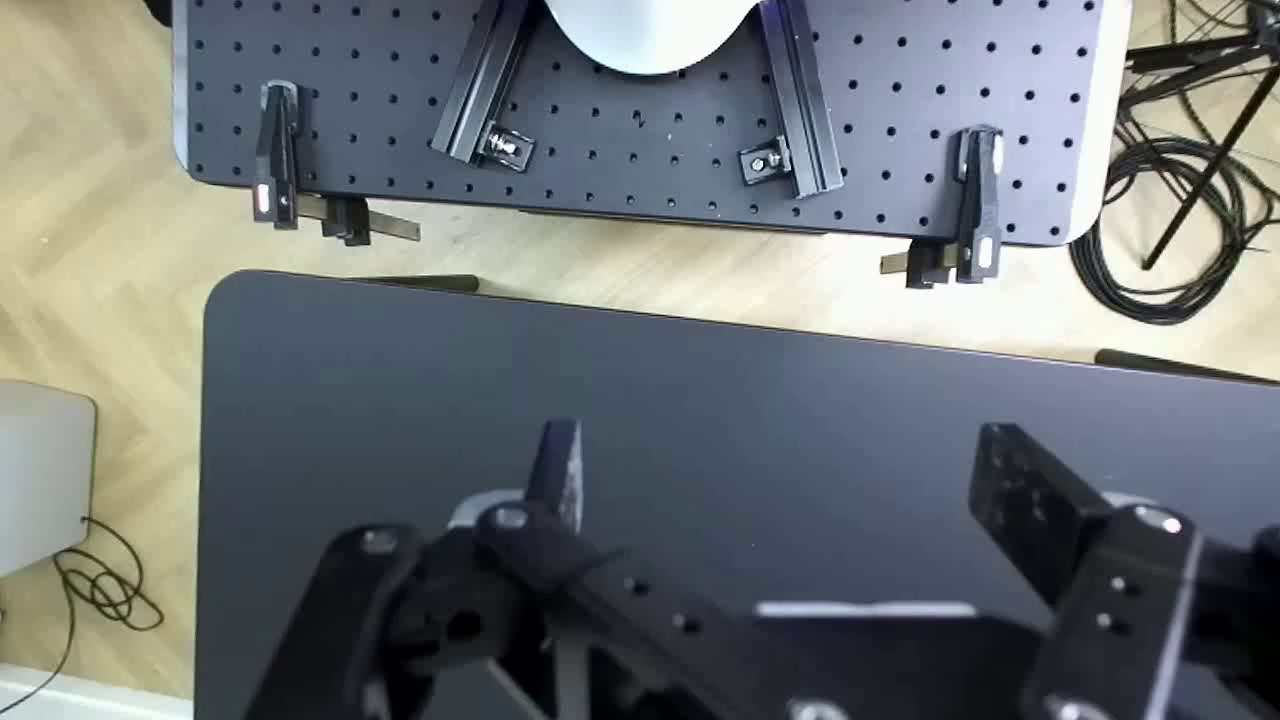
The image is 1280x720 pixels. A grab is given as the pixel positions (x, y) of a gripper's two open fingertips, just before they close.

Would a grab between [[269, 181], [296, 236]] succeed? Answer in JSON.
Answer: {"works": false, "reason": "finger_hits_object"}

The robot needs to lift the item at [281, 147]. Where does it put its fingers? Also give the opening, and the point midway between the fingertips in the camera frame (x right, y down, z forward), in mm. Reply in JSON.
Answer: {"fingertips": [[252, 159], [320, 178]], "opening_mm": 53, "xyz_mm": [-263, -144, 541]}

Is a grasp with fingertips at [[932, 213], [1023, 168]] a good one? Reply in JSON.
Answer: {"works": true}

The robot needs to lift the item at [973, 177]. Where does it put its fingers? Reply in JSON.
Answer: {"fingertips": [[944, 203], [1004, 207]]}

